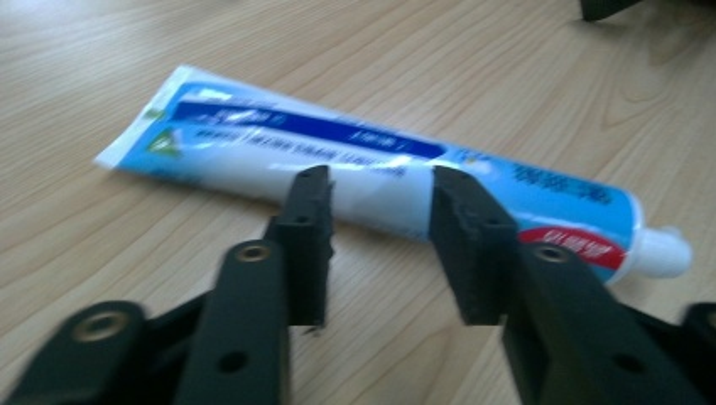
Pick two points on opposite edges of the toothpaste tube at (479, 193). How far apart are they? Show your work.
True size ≈ 21.5 cm
Edge pixels: (138, 114), (686, 242)
Apparent size = √((686 - 138)² + (242 - 114)²) = 563 px
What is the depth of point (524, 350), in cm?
7.2
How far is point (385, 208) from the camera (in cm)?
12.8
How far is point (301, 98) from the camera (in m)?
0.17
